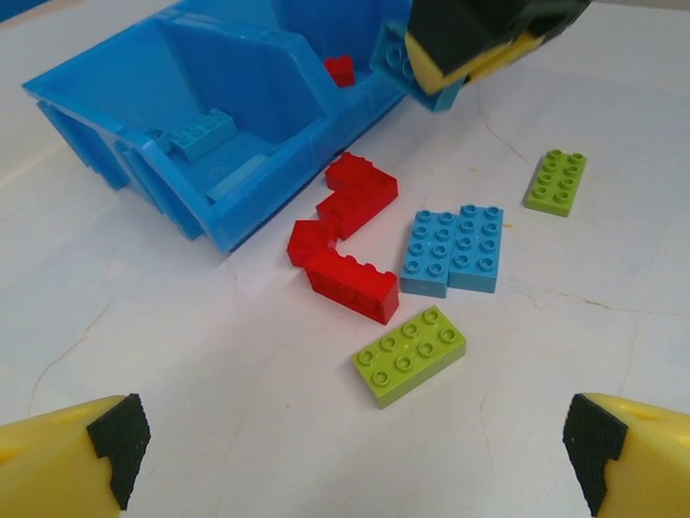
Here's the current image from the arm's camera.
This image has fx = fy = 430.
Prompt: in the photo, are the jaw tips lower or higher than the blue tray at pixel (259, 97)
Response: In the photo, the jaw tips appear lower than the blue tray at pixel (259, 97).

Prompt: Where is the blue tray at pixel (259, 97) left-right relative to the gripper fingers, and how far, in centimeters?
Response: Close to 8.6 cm to the left.

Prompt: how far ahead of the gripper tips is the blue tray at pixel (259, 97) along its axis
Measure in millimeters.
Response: 359 mm along the approach axis.

